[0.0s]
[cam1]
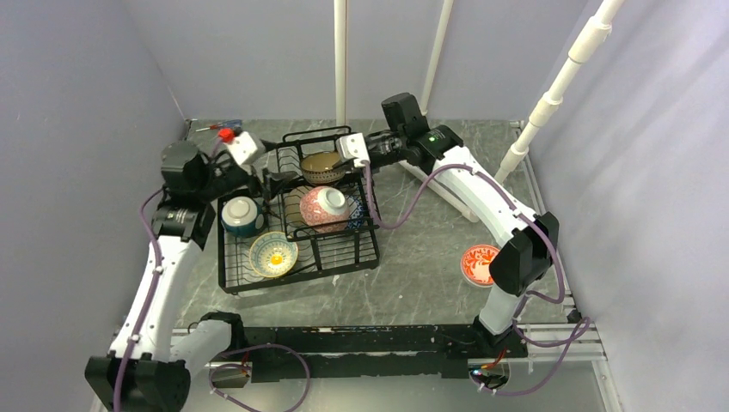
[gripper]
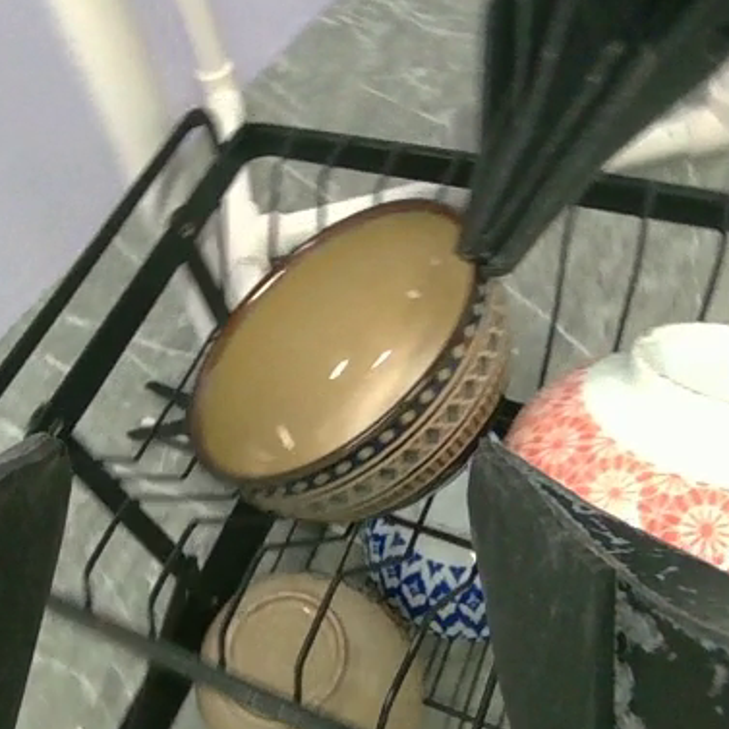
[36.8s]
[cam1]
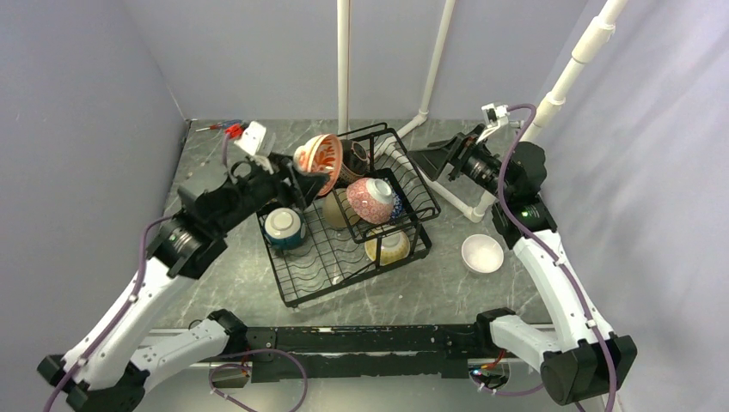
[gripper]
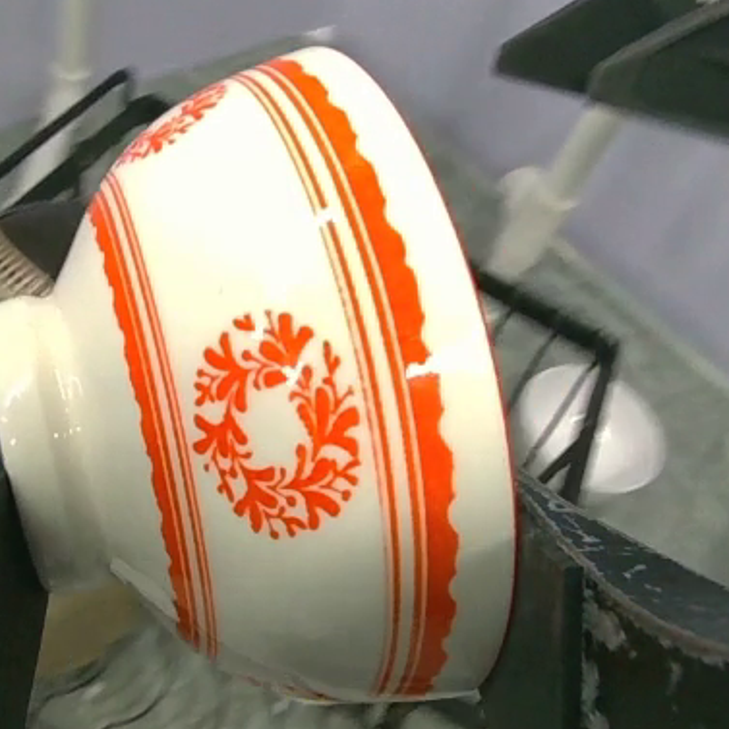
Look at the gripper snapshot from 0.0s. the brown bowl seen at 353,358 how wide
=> Roughly 10.1 cm.
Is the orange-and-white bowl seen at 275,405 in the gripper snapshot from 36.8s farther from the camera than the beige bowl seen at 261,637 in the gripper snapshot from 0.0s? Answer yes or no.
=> No.
